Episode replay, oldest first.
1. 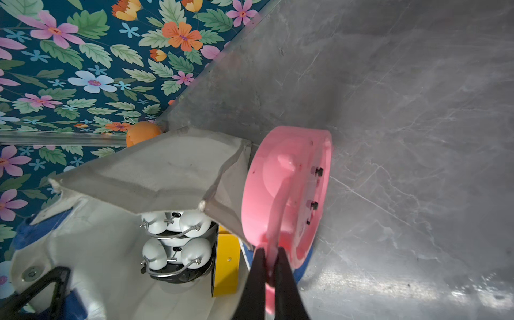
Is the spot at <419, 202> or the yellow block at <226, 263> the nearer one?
spot at <419, 202>

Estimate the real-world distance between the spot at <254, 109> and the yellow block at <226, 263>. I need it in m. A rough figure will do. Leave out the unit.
0.27

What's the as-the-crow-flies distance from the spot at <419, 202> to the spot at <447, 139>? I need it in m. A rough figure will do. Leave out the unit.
0.07

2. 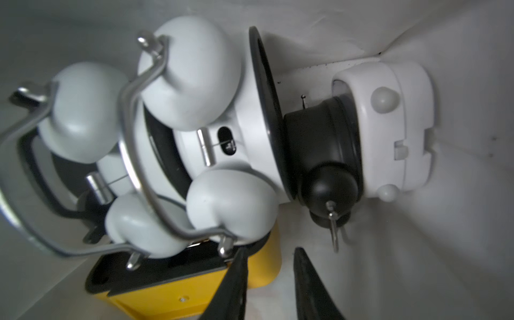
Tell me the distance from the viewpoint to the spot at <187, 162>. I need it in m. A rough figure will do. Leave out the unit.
0.10

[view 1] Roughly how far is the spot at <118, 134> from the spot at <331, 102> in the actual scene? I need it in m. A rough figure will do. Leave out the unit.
0.85

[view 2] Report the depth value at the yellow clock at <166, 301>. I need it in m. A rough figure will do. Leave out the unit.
0.13

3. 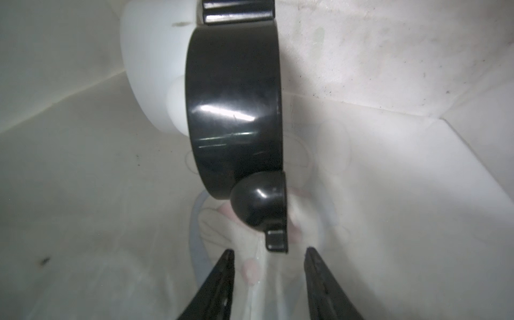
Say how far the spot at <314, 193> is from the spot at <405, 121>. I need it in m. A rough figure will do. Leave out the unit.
0.18

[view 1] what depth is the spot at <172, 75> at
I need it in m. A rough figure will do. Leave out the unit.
0.48

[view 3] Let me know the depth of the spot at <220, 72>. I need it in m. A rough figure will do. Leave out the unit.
0.08

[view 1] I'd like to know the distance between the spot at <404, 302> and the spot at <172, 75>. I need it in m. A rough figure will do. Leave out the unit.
0.62

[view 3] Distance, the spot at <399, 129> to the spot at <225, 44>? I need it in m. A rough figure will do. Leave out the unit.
0.27

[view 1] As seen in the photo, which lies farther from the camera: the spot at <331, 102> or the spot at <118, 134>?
spot at <118, 134>

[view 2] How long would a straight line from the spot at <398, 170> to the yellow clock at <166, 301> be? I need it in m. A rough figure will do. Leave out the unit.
0.18

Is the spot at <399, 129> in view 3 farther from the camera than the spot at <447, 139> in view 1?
yes

